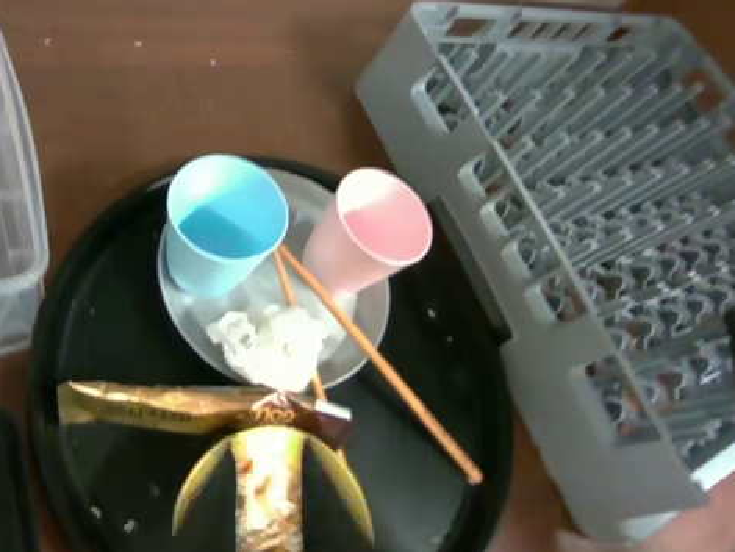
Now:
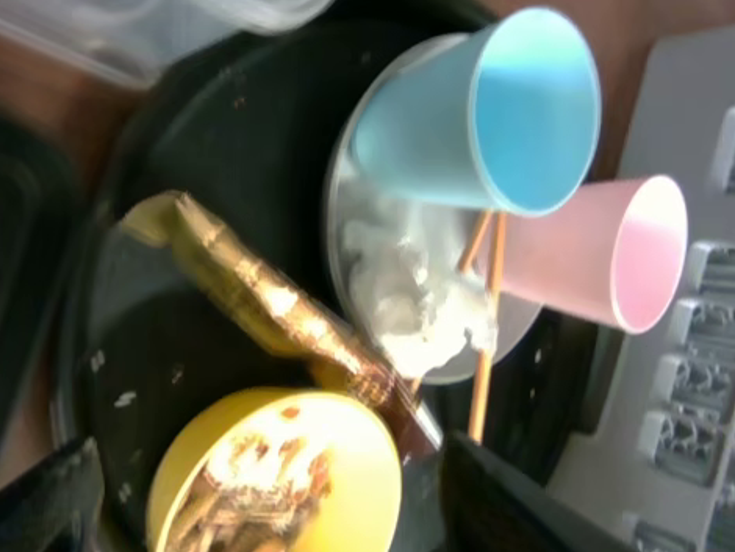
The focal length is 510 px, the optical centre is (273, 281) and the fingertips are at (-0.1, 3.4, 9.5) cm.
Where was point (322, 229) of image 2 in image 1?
[190, 342]
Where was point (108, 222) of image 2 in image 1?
[51, 427]
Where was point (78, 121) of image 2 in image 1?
[7, 384]
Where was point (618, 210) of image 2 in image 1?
[334, 211]
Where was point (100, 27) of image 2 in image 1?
out of view
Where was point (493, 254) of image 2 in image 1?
[306, 280]
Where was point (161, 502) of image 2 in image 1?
out of view
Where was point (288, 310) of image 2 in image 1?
[178, 402]
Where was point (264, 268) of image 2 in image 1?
[143, 390]
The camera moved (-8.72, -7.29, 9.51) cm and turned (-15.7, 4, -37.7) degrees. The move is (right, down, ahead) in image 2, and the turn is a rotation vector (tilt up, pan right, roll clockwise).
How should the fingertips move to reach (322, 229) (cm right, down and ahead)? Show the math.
In image 1: (190, 342)
Lens distortion: small
Corrected for the turn = (190, 342) rotated by (15.7, -4, 37.7) degrees = (178, 133)
Parallax in x = 178 - 322 = -144 px
Pixels from centre = 178 - 273 = -95 px
Depth = (focal length × move right - pixels from centre × move ahead) / parallax = (510 × (-8.72) - (-95) × 9.51) / (-144) = (-4447.2 - (-903.45)) / (-144) = -3543.75 / (-144) = 24.6 cm
Right of the camera = (x - centre x) × depth / focal length = (322 - 273) × 24.6 / 510 = 2.4 cm
Down from the camera = (y - centre y) × depth / focal length = (229 - 281) × 24.6 / 510 = -2.5 cm
From the fingertips = (right, down, depth) - fingertips = (2.4, -2.5, 24.6) - (-0.1, 3.4, 9.5) = (2.5, -5.9, 15.1) cm
Between the fingers? no
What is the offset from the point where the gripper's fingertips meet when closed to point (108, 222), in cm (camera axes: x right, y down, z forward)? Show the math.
In image 1: (51, 427)
Lens distortion: small
Corrected for the turn = (51, 427) rotated by (15.7, -4, 37.7) degrees = (10, 114)
Parallax in y = 114 - 222 = -108 px
Pixels from centre = 114 - 281 = -167 px
Depth = (focal length × move down - pixels from centre × move ahead) / parallax = (510 × (-7.29) - (-167) × 9.51) / (-108) = (-3717.9 - (-1588.17)) / (-108) = -2129.73 / (-108) = 19.7 cm
Right of the camera = (x - centre x) × depth / focal length = (108 - 273) × 19.7 / 510 = -6.4 cm
Down from the camera = (y - centre y) × depth / focal length = (222 - 281) × 19.7 / 510 = -2.3 cm
From the fingertips = (right, down, depth) - fingertips = (-6.4, -2.3, 19.7) - (-0.1, 3.4, 9.5) = (-6.3, -5.7, 10.2) cm
Between the fingers? no
